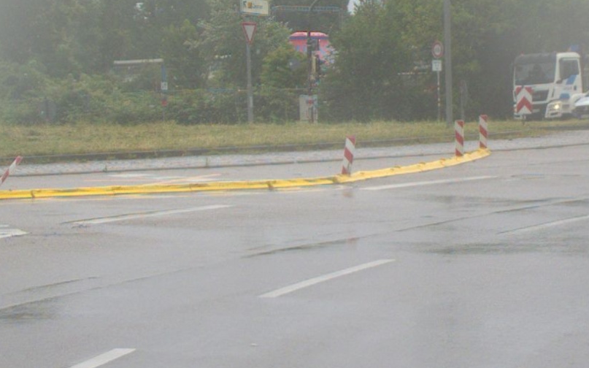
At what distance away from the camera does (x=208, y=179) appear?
31.2 metres

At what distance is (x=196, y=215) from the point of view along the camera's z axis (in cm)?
2433

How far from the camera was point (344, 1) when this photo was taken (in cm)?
4563

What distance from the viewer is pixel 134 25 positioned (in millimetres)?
35340

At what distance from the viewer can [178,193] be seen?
2824 cm

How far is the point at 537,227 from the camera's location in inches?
1789
